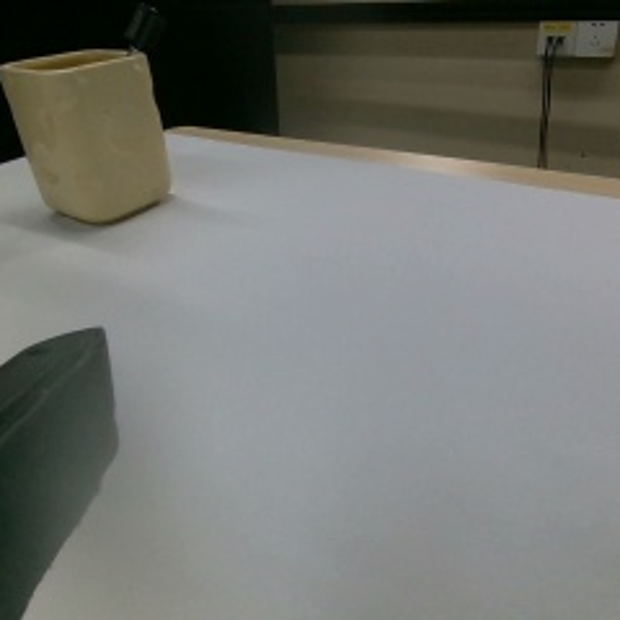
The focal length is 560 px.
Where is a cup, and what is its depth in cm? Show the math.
Position in the image: (78, 94)
Edges: (26, 149), (157, 120)
Span in the image = √((157 - 26)² + (149 - 120)²) = 134 px
Real span ≈ 9.4 cm
Distance = focal length × real span / span in the image = 560 × 9.4 / 134 = 39.3 cm
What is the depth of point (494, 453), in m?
0.20
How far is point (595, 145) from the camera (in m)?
1.38
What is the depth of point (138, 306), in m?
0.31
